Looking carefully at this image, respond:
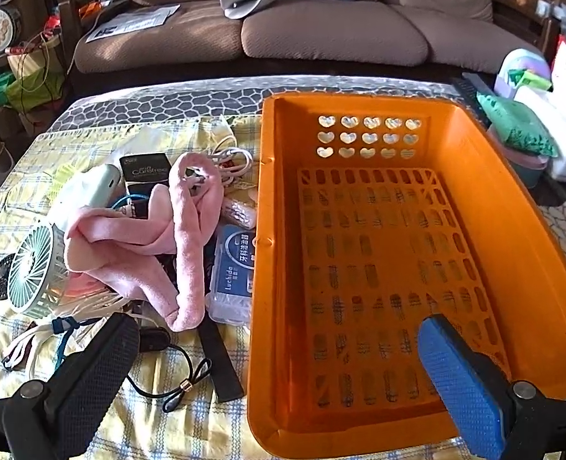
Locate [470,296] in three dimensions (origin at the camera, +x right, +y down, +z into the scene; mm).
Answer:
(169, 61, 272)

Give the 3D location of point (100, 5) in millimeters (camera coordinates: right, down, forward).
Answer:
(-815, -999, 1129)

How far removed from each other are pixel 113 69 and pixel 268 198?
3.479 feet

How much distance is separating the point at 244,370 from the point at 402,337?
0.423 feet

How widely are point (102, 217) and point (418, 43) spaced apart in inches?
44.83

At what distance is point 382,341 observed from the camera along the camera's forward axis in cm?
24.9

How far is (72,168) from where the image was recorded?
367mm

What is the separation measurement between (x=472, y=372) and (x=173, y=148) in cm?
45.2

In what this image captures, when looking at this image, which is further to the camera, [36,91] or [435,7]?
[435,7]

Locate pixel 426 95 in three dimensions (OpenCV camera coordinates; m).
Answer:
(0.281, -0.261, 0.591)

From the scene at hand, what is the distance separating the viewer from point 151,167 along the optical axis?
0.32 metres

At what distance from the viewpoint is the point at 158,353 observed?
0.26 metres

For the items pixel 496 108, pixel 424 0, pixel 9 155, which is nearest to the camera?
pixel 496 108

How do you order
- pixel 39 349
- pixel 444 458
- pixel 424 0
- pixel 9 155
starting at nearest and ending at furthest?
pixel 444 458 → pixel 39 349 → pixel 9 155 → pixel 424 0

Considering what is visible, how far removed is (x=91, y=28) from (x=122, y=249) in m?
1.21

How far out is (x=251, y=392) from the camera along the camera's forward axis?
0.494 feet

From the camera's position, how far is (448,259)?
301 millimetres

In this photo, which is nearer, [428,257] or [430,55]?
[428,257]

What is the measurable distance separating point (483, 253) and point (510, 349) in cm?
10.3

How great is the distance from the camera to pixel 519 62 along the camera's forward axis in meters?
0.51

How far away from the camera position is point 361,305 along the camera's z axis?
0.891 feet

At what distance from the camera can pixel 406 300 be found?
0.896 feet

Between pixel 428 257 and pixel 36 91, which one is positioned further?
pixel 36 91
